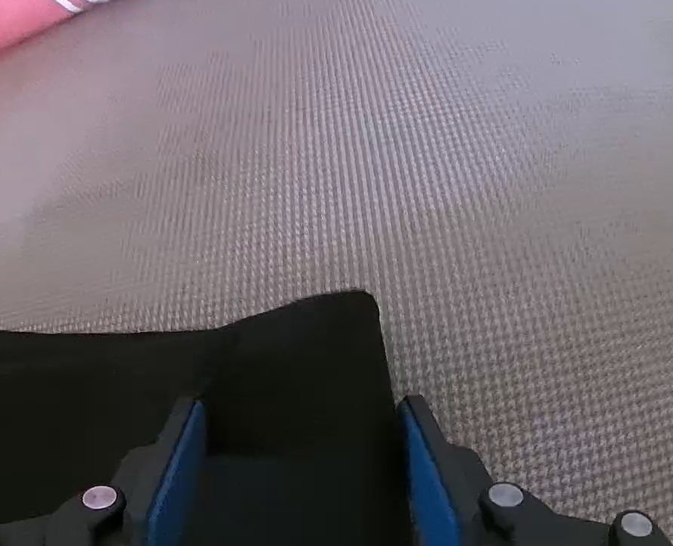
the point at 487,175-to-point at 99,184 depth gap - 42 mm.
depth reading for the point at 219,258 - 170 mm.
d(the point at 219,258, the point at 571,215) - 128 mm.
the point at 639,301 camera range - 130 mm.
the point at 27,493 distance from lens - 127 mm.
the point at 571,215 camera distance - 149 mm.
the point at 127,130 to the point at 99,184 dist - 36 mm.
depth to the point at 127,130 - 222 mm.
